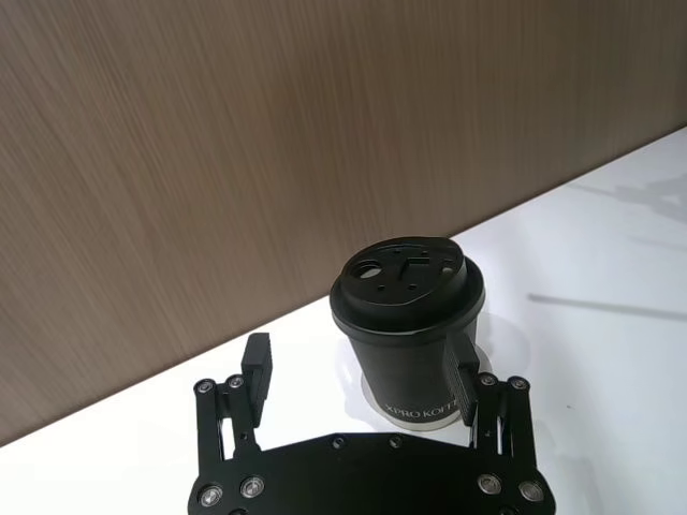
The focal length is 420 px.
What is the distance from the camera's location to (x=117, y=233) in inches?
12.56

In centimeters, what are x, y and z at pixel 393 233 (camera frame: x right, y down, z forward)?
(5.2, -2.7, 43.7)

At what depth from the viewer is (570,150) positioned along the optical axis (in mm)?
513

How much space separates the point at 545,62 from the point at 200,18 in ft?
1.158

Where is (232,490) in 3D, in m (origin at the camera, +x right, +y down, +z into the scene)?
(-0.029, 0.061, 0.110)

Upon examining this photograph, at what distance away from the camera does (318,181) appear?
378 mm

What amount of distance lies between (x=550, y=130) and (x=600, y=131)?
3.64 inches

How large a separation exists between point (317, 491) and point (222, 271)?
11.06 inches

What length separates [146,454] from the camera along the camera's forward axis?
29.6 centimetres

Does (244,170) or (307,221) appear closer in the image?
(244,170)

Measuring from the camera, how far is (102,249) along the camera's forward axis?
31.9 centimetres

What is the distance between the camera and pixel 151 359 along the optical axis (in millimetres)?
370

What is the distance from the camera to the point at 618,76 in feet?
1.647

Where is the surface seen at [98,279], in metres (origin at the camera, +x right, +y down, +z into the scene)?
(-0.190, 0.015, 0.325)

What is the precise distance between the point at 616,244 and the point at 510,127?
0.537ft

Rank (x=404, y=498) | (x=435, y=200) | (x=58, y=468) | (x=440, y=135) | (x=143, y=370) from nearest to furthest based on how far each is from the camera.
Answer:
(x=404, y=498), (x=58, y=468), (x=143, y=370), (x=440, y=135), (x=435, y=200)

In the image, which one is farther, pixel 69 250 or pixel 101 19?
pixel 69 250

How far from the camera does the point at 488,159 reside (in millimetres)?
459

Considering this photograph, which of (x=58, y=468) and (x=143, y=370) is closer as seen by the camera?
(x=58, y=468)

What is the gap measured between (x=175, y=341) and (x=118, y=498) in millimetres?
135

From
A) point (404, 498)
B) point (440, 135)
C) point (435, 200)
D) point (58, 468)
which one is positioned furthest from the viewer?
point (435, 200)

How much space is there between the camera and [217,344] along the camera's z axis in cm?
39.4

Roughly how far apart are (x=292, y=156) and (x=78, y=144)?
6.14 inches
